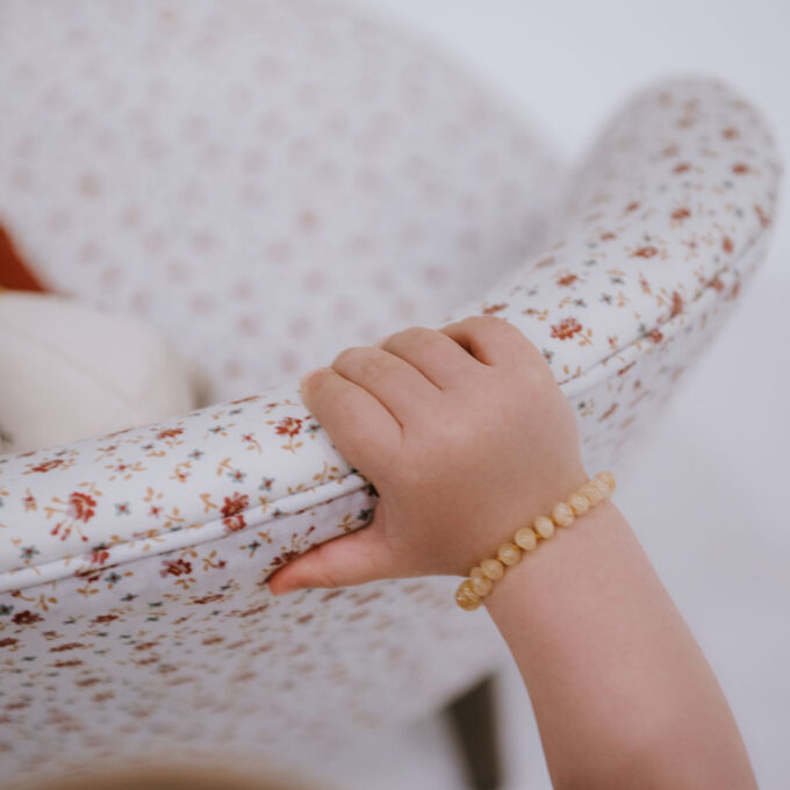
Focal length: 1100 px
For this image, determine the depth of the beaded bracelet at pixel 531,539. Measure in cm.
Approximately 23.6cm.

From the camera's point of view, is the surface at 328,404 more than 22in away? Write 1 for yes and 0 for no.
0

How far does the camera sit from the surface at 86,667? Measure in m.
It's about 0.254m away.

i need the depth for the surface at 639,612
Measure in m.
It's about 0.235m away.

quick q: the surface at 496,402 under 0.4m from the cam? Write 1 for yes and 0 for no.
1

